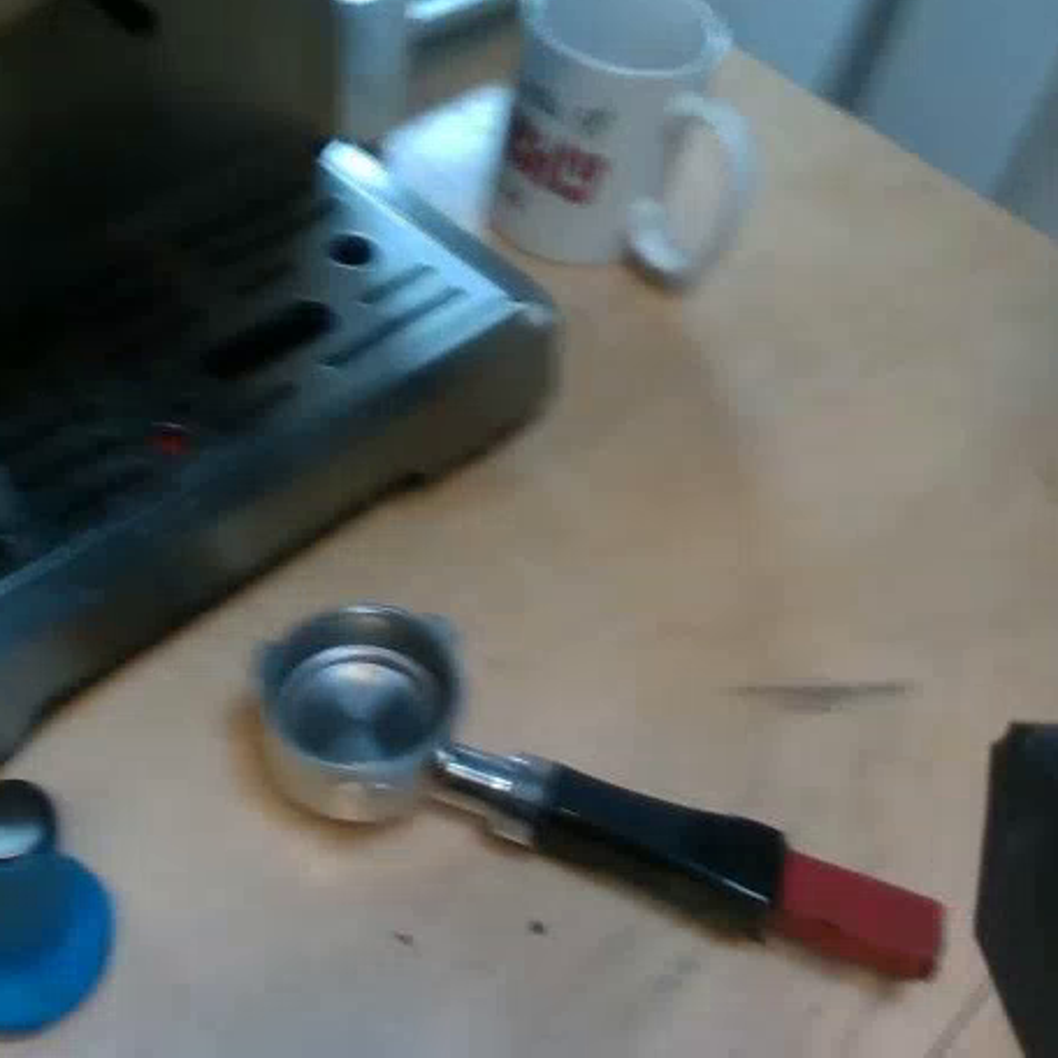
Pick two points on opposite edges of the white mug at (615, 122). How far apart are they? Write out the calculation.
Actual span ≈ 9.8 cm
Edges: (514, 108), (753, 142)
Span in pixels = √((753 − 514)² + (142 − 108)²) = 241 px
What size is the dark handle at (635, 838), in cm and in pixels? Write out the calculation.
Actual span ≈ 6.9 cm
Edges: (540, 807), (778, 886)
Span in pixels = √((778 − 540)² + (886 − 807)²) = 251 px
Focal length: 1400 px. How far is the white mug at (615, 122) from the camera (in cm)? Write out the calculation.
Depth = focal length × actual span / span in pixels = 1400 × 9.8 / 241 = 56.9 cm
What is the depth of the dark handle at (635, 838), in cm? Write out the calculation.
Depth = focal length × actual span / span in pixels = 1400 × 6.9 / 251 = 38.5 cm
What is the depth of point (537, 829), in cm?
41.1
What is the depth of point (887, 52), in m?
1.103
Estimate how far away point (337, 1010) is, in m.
0.383
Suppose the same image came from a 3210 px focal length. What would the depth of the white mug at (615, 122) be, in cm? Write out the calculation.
Depth = focal length × actual span / span in pixels = 3210 × 9.8 / 241 = 130.5 cm
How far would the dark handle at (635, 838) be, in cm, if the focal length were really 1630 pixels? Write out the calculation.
Depth = focal length × actual span / span in pixels = 1630 × 6.9 / 251 = 44.8 cm
